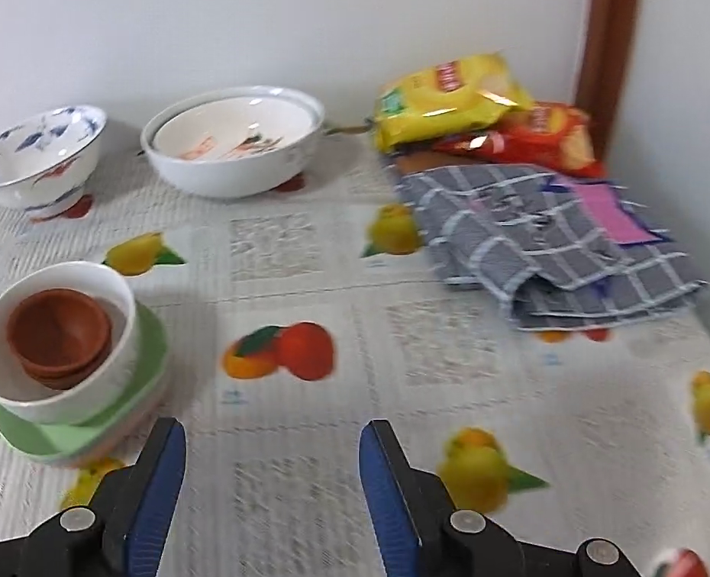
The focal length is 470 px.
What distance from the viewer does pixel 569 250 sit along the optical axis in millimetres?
404

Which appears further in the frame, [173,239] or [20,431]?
[173,239]

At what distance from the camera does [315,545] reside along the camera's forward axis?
0.807 ft

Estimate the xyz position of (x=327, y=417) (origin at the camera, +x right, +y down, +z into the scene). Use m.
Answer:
(-0.018, 0.087, 0.310)

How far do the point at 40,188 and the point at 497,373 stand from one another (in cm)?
46.4

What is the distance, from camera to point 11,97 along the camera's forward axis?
18.34 inches

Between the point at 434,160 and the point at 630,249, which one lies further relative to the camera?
the point at 434,160

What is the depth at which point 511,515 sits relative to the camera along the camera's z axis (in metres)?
0.264

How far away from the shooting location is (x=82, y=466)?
0.865 feet

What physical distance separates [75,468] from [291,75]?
51.3cm

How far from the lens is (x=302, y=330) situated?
36.1cm

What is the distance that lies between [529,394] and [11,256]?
0.516 metres

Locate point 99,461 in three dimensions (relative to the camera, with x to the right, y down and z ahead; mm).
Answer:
(-170, 118, 269)

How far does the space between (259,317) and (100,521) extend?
0.301 metres

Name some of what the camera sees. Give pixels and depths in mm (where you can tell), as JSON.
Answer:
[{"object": "blue-and-white footed bowl", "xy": [35, 168]}, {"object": "large white bowl", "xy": [226, 178], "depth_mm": 426}]

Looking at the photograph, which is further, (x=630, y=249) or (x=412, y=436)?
(x=630, y=249)

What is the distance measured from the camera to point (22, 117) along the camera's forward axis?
19.29 inches

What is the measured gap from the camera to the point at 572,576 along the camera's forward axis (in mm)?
68
